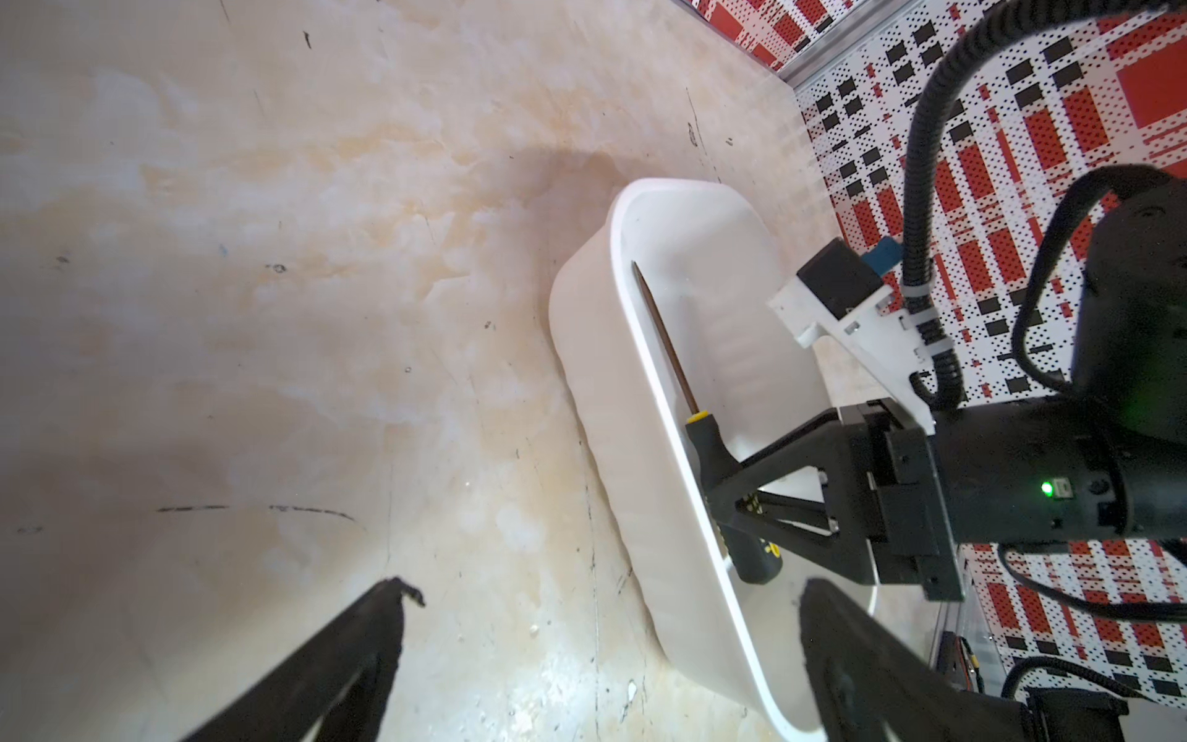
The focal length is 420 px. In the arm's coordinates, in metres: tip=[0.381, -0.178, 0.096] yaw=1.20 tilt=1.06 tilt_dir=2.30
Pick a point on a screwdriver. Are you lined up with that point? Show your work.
Screwdriver: pixel (706, 450)
Going straight down, the gripper lands at: (448, 587)
Gap right in the picture ≈ 0.129 m
Gap up in the picture ≈ 0.062 m
Picture right, in the arm's axes = (cos(yaw), sin(yaw)) = (cos(1.20), sin(1.20)) = (0.362, 0.932)
Picture up, in the arm's axes = (-sin(yaw), cos(yaw)) = (-0.932, 0.362)
Move = gap right * picture right + gap up * picture up = 0.129 * (0.362, 0.932) + 0.062 * (-0.932, 0.362) = (-0.011, 0.143) m
Goal = tip + move = (0.381, -0.178) + (-0.011, 0.143) = (0.370, -0.035) m
Distance to move = sqrt((-0.011)^2 + 0.143^2) = 0.143 m
Lined up (within 0.02 m)? 0.143 >= 0.02, so no
